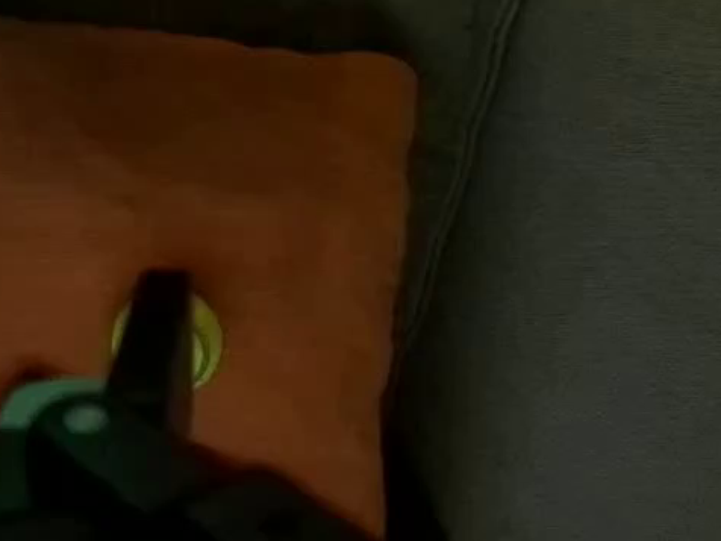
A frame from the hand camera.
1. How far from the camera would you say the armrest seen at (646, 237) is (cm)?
75.4 cm.
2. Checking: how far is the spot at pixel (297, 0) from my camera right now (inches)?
30.7 in.
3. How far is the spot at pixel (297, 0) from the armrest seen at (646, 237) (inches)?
11.4 in.
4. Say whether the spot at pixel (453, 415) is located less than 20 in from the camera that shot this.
No.
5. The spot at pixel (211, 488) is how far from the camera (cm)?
9.7 cm.
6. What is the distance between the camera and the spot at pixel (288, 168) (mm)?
686 mm.
